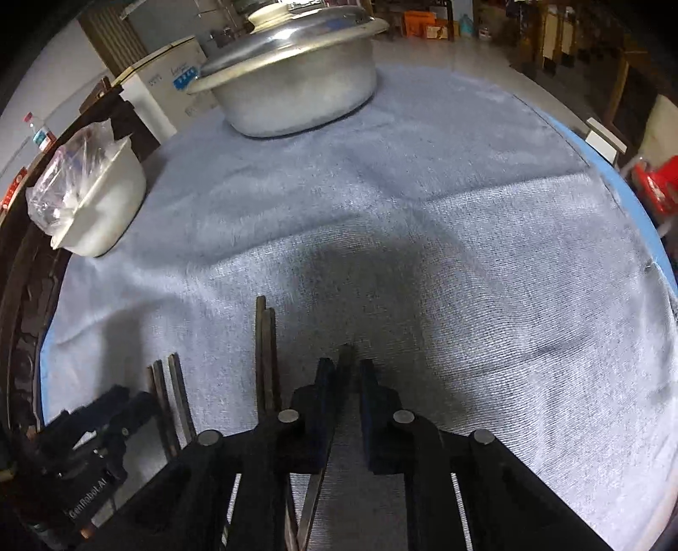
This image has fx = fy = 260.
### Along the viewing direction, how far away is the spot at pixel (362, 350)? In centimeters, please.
12.5 cm.

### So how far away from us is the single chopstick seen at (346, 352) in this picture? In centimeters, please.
12.6 cm.

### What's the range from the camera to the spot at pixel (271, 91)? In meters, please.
0.161 m.

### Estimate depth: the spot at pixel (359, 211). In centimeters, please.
15.7 cm.

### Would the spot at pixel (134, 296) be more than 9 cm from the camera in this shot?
Yes.

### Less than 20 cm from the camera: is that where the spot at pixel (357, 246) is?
Yes.

